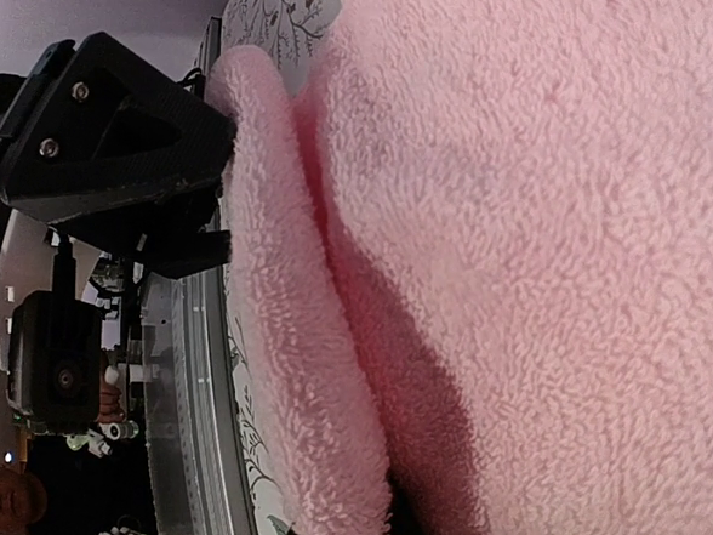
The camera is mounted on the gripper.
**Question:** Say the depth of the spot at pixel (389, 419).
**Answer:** It's 92 mm away.

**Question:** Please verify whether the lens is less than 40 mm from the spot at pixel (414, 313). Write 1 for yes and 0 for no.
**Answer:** 0

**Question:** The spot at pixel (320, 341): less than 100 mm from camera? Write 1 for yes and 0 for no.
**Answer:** 1

